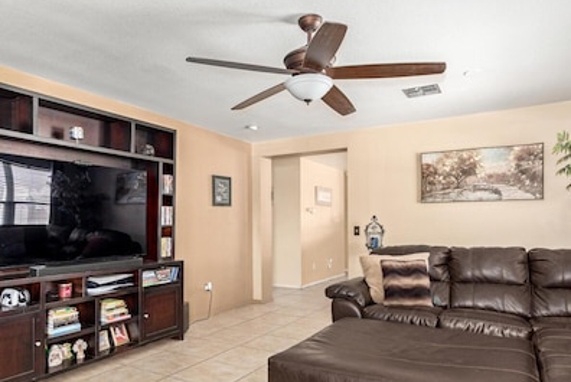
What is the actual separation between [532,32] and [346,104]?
122 centimetres

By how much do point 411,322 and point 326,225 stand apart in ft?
17.6

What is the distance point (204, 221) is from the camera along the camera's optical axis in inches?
195

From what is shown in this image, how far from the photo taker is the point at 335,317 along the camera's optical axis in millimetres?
3345

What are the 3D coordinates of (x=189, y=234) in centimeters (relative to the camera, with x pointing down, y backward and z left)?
(53, -470, 116)

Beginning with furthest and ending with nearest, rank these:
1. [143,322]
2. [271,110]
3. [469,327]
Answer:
[271,110]
[143,322]
[469,327]

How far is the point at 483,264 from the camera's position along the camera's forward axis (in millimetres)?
3540

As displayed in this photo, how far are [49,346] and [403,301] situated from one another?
9.17 feet

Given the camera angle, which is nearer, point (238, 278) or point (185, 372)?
point (185, 372)

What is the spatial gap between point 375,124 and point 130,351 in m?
3.77

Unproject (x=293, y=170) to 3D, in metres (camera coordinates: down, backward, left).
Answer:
(-0.34, -7.43, -0.10)

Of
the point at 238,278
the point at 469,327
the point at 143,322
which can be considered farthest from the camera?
the point at 238,278

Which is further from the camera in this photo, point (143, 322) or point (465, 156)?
point (465, 156)

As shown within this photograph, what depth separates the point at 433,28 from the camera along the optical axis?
273 centimetres

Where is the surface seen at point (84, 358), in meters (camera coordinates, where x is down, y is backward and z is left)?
(1.33, -2.96, 1.60)

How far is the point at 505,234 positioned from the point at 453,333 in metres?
2.37

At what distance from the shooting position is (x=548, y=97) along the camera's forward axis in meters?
4.29

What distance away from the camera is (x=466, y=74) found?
356 centimetres

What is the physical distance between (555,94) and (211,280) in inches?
162

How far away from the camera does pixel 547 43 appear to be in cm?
305

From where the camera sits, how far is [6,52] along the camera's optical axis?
2.75 meters

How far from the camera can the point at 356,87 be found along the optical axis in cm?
374
